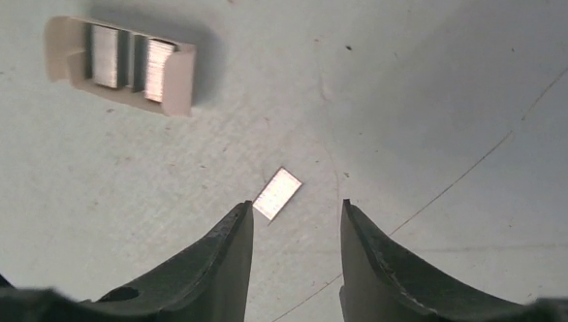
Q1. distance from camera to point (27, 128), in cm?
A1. 23 centimeters

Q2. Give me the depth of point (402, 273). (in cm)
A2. 8 centimeters

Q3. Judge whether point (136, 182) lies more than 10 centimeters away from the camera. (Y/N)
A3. Y

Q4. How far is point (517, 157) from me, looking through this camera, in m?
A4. 0.16 meters

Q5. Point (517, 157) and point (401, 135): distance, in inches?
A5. 2 inches

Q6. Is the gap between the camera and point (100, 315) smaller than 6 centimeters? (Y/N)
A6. Y

